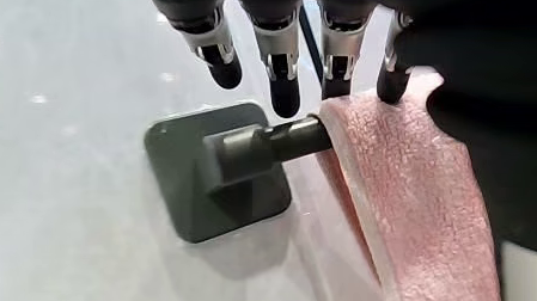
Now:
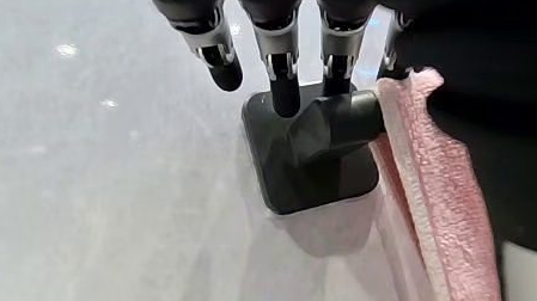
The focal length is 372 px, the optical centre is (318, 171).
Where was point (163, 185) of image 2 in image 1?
[61, 226]
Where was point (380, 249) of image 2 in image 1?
[299, 264]
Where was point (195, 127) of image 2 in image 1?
[93, 161]
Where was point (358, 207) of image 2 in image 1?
[273, 227]
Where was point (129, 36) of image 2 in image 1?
[10, 70]
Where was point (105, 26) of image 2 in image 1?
out of view
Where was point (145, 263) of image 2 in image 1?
out of view
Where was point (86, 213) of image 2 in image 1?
out of view
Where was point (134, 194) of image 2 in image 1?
[29, 238]
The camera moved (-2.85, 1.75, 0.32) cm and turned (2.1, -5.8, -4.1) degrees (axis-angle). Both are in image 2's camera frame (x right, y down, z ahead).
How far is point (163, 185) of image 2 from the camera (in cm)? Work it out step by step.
Same point in image 1: (61, 226)
Lens distortion: small
With the camera's turn undone = (61, 226) rotated by (-2.1, 5.8, 4.1) degrees = (109, 220)
Parallax in x = 109 − 163 = -54 px
Pixels from centre = 109 − 318 = -209 px
Depth = (focal length × move right − pixels from centre × move ahead) ÷ parallax = (372 × (-2.85) − (-209) × 0.32) ÷ (-54) = (-1060.2 − (-66.88)) ÷ (-54) = -993.32 ÷ (-54) = 18.4 cm
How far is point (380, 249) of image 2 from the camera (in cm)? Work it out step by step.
Same point in image 1: (299, 264)
Lens distortion: small
With the camera's turn undone = (299, 264) rotated by (-2.1, 5.8, 4.1) degrees = (330, 278)
Parallax in x = 330 − 380 = -50 px
Pixels from centre = 330 − 318 = 12 px
Depth = (focal length × move right − pixels from centre × move ahead) ÷ parallax = (372 × (-2.85) − 12 × 0.32) ÷ (-50) = (-1060.2 − 3.84) ÷ (-50) = -1064.04 ÷ (-50) = 21.3 cm
